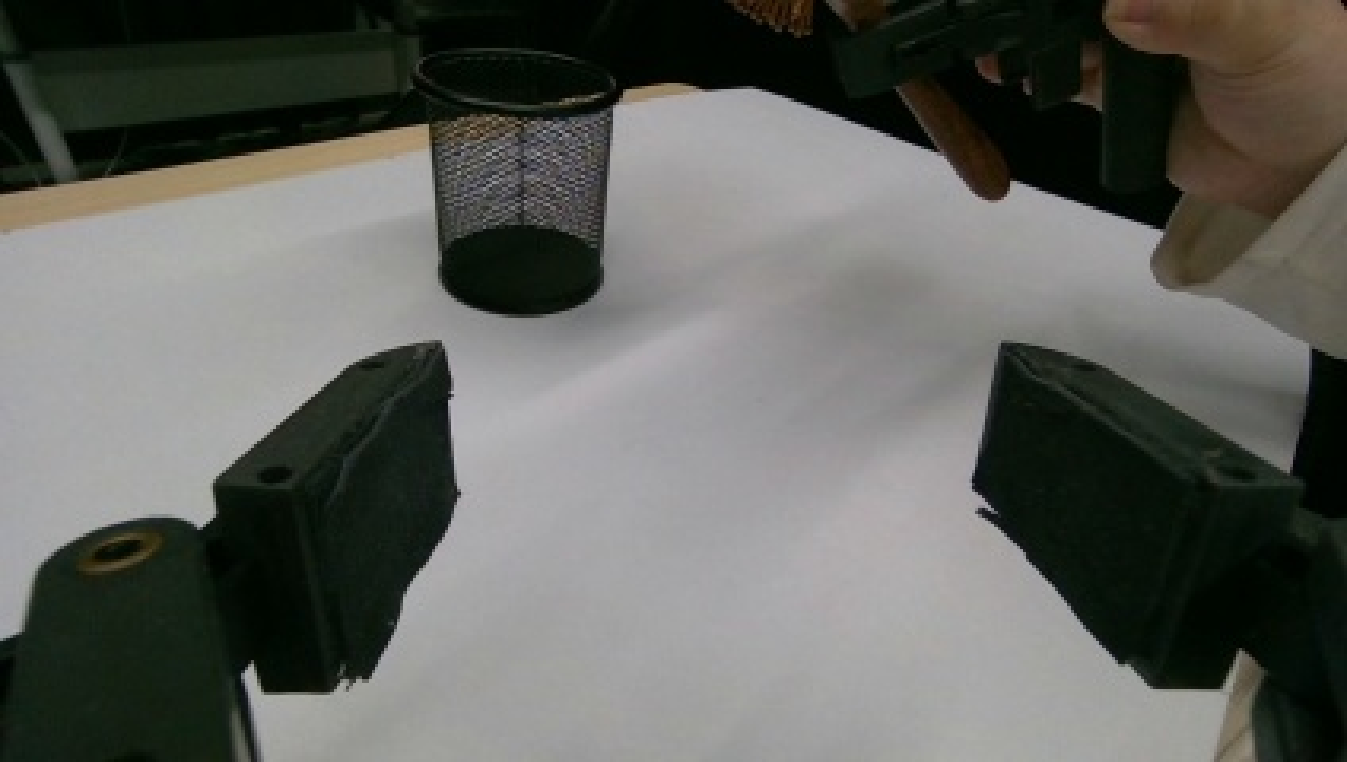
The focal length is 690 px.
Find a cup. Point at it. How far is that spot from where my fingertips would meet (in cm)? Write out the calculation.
Where the fingertips would meet: pixel (734, 393), depth ≈ 11.2 cm
Cup: pixel (544, 236), depth ≈ 30.8 cm
Forward = object depth - fingertip depth = 30.8 - 11.2 = 19.6 cm
Right of the fingertips ≈ -6.7 cm
Down from the fingertips ≈ -6.7 cm
Straight-line distance = sqrt(forward^2 + right^2 + down^2) = sqrt(19.6^2 + (-6.7)^2 + (-6.7)^2) = 21.8 cm
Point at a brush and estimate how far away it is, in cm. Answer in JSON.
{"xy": [961, 141], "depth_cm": 27.9}
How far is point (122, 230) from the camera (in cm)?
34.8
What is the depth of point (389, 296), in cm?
33.0
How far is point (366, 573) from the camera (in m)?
0.072
